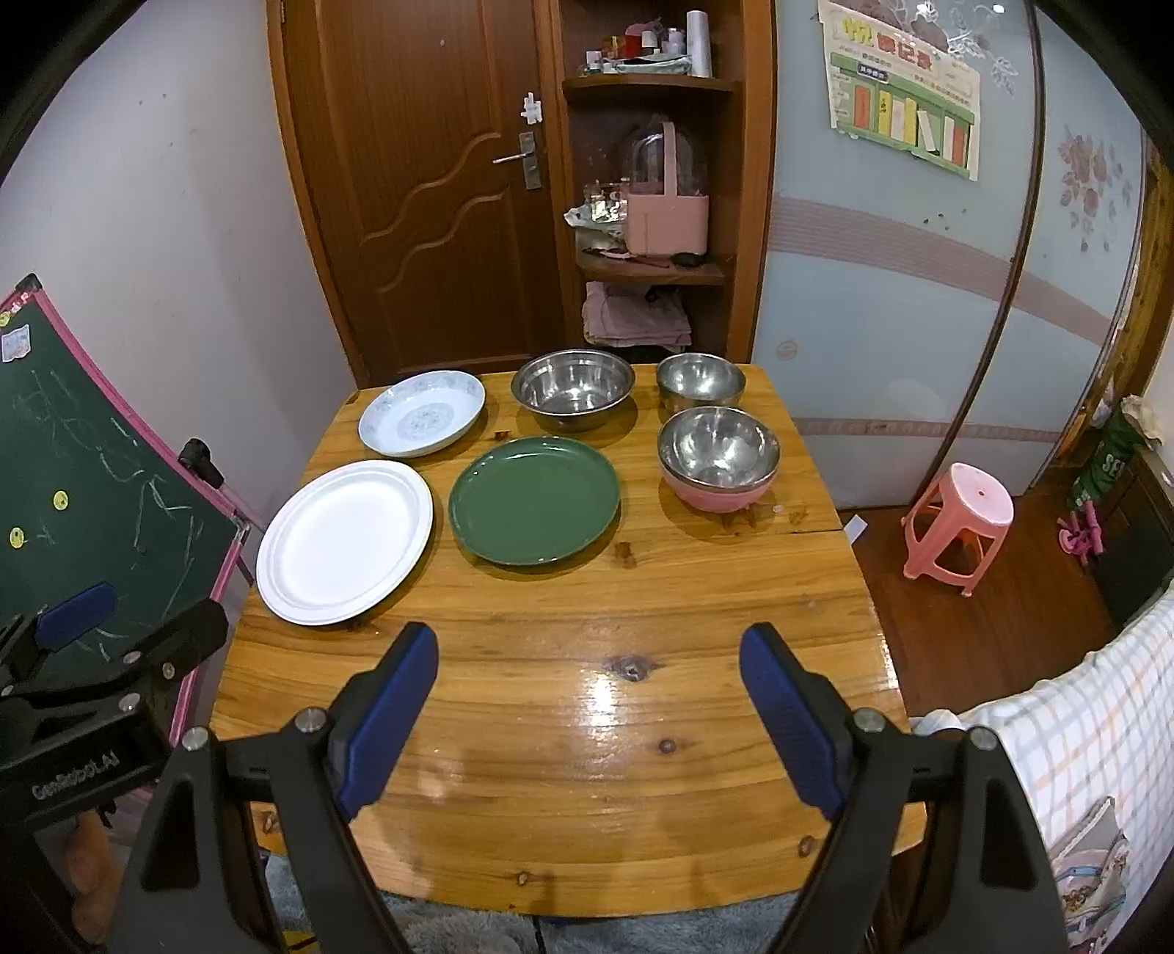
Prompt: What depth does the camera see the green plate @ (532, 501) at? Answer in cm.
Response: 46.7

Prompt: Is the breadth of the green plate @ (532, 501) smaller than 41 cm? Reply YES or NO.
Response: YES

Prompt: Find the distance between the metal bowl @ (690, 379) and the camera. Answer in cm.
Response: 54.7

